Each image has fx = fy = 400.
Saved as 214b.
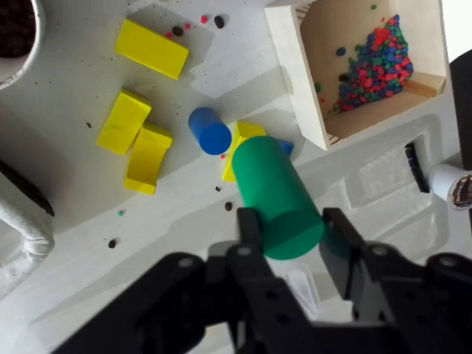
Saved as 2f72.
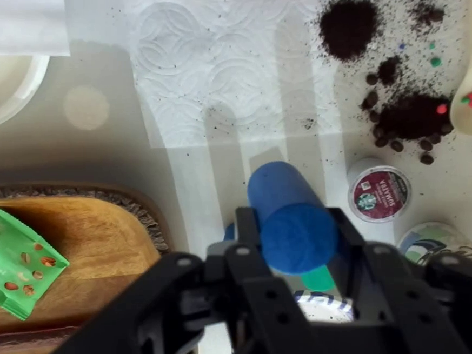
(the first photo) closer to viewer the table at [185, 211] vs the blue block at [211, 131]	The blue block
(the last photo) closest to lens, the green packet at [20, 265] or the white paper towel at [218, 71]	The white paper towel
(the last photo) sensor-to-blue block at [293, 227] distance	154 mm
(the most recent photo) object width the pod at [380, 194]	48 mm
